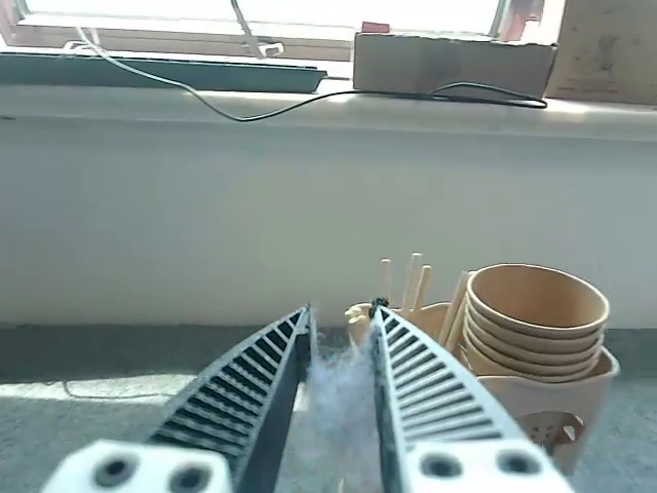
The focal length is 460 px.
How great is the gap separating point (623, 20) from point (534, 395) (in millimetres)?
443

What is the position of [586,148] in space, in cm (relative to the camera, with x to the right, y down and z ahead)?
(28.0, -10.7, 50.4)

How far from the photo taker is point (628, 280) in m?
0.574

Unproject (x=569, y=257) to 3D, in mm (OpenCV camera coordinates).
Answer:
(289, 12, 558)

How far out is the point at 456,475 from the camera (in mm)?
73

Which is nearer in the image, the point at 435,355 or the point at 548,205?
the point at 435,355

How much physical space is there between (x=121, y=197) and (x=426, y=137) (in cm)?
33.7

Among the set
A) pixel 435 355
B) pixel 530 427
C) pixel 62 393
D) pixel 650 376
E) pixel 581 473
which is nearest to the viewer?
pixel 435 355

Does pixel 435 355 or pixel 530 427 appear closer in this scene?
pixel 435 355

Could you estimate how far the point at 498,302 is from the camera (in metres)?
0.306

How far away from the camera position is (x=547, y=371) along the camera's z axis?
0.805 ft

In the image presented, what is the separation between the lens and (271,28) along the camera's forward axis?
756mm

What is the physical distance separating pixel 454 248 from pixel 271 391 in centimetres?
47.7

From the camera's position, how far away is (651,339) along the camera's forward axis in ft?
1.876

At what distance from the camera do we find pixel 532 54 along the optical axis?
1.399 feet

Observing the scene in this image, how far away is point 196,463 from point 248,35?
2.453ft

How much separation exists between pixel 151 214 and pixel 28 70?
0.176 meters

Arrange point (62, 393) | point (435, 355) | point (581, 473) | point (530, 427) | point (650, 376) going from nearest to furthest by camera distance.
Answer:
1. point (435, 355)
2. point (530, 427)
3. point (581, 473)
4. point (62, 393)
5. point (650, 376)

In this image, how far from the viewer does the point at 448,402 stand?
0.094m

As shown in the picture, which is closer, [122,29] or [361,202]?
[361,202]

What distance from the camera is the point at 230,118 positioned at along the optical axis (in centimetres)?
43.7

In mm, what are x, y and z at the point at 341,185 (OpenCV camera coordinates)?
(14, -68, 513)

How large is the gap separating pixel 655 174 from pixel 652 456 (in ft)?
0.987
